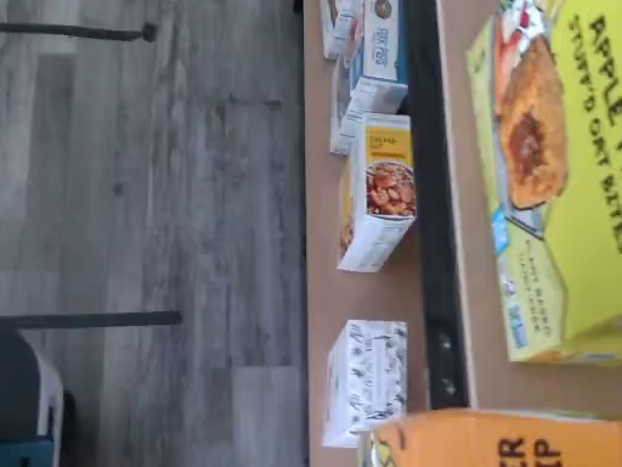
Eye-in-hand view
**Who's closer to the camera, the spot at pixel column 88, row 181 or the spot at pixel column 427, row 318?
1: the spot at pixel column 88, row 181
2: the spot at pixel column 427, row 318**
2: the spot at pixel column 427, row 318

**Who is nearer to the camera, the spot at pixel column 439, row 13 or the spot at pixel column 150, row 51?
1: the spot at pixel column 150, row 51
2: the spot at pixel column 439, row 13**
2: the spot at pixel column 439, row 13

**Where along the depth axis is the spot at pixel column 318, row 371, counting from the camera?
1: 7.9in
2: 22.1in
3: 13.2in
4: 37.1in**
4: 37.1in

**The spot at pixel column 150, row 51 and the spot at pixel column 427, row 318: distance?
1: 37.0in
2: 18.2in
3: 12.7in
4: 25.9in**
1: 37.0in

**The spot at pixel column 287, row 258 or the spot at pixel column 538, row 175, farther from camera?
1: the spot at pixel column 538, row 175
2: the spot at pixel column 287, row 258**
2: the spot at pixel column 287, row 258

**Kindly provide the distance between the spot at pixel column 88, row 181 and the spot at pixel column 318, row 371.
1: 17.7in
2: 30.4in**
1: 17.7in

